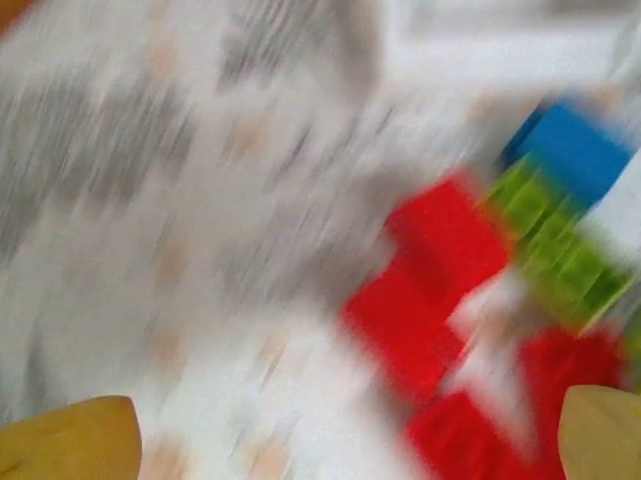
Query: From the camera's view, to catch the lime green lego at (572, 280) before it topples sideways into the red plastic lego brick at (390, 313), put the support on its right or left side?
Result: Left
Query: Suppose someone at the camera is told the red plastic lego brick at (390, 313) is rightward of the lime green lego at (572, 280). Were they told the truth?
Result: No
Query: To close the horizontal gap between the blue lego at (578, 155) and the gripper by moving only the blue lego at (578, 155), should it be shifted left or right?
Result: Left
